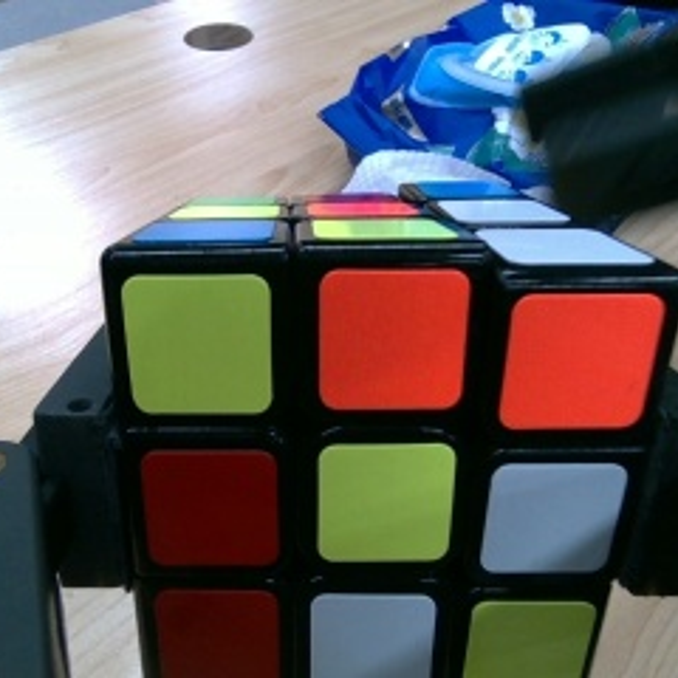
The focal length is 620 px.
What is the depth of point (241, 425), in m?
0.071
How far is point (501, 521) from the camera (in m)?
0.073
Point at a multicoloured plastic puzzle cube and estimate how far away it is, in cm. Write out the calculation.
Location: (391, 363)
Opposite edges: (122, 435), (651, 435)
Size in the image = 651 - 122 = 529 px
Physical size ≈ 6.1 cm
Depth = focal length × physical size / size in the image = 620 × 6.1 / 529 = 7.1 cm
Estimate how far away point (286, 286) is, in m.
0.066
